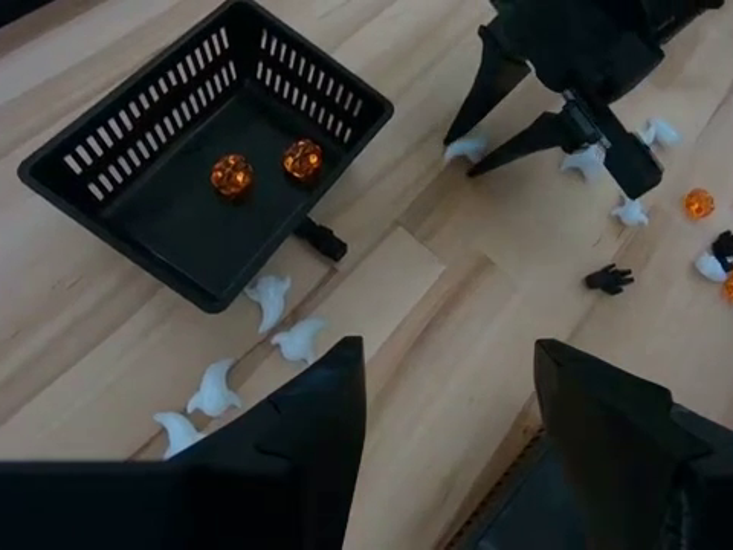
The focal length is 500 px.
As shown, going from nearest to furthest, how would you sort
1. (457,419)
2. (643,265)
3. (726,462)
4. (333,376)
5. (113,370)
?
1. (726,462)
2. (333,376)
3. (113,370)
4. (457,419)
5. (643,265)

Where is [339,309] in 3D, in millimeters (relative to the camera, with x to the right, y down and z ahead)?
(-15, 21, 302)

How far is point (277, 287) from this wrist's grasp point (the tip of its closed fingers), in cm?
19.8

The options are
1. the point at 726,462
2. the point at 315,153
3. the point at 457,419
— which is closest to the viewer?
the point at 726,462

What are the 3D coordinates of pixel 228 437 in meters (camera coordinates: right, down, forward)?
(-0.018, 0.021, 0.065)

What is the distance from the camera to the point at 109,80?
12.62 inches

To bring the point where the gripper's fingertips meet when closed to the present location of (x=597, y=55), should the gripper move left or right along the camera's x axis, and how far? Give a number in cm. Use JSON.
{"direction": "right", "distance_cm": 8.9}

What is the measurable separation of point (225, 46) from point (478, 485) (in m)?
0.298

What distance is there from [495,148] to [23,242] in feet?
0.928

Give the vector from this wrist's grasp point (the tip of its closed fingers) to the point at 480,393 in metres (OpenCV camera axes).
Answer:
(0.049, 0.053, 0.193)

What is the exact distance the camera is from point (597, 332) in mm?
328

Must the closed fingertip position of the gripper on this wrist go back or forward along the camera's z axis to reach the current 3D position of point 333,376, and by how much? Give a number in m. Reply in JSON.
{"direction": "back", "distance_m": 0.023}

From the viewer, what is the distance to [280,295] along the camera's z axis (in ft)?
0.955

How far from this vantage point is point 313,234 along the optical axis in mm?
303

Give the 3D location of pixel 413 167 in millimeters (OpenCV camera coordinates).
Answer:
(33, -74, 342)

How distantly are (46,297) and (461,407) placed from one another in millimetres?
237

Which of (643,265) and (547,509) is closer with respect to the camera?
(547,509)

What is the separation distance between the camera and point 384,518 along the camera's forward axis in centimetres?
27.0

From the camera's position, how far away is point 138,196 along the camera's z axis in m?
0.300

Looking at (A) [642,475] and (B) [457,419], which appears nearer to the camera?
(A) [642,475]

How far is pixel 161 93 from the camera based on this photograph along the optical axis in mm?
280

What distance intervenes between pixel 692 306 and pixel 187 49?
37.8 centimetres

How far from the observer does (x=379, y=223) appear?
1.063ft

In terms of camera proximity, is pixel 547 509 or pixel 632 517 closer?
pixel 632 517

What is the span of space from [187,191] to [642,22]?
0.888ft

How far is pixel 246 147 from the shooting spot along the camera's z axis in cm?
32.2

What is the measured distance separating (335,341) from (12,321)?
16.5cm
